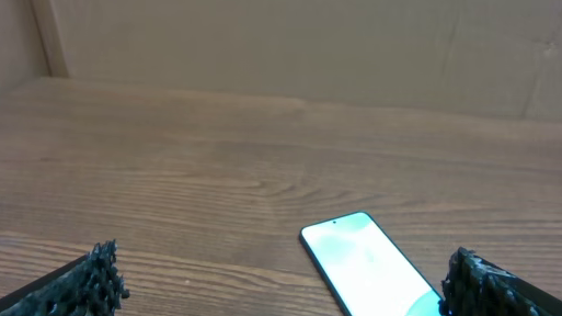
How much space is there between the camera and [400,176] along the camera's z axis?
430 mm

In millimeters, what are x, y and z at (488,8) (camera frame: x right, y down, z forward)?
(307, -222, 510)

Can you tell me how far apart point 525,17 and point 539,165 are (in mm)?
224

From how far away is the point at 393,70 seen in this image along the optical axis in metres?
0.576

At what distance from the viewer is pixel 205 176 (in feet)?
1.374

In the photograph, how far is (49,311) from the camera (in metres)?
0.073

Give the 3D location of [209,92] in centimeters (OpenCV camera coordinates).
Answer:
(-12.7, -11.7, 63.5)

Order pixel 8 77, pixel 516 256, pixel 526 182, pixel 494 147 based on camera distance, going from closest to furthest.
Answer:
pixel 516 256 → pixel 526 182 → pixel 494 147 → pixel 8 77

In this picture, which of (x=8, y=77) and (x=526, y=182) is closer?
(x=526, y=182)

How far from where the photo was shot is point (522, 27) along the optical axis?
20.35 inches

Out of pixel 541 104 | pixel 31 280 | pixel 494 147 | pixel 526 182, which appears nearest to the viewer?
pixel 31 280

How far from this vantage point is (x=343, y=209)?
375 mm

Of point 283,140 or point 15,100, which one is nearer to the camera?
point 283,140

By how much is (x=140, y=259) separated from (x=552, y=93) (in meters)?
0.643

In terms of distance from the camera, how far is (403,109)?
0.599 metres

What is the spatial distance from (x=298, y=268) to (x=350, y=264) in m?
0.044

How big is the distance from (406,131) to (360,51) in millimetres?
149

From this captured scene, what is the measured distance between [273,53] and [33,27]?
1.467 ft

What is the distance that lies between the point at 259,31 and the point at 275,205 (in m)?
0.323

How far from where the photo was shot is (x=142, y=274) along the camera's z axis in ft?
0.979

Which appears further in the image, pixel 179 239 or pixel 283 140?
pixel 283 140

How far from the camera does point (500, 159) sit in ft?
1.541

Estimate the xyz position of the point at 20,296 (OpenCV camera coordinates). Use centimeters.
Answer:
(-4.9, 2.6, 6.8)
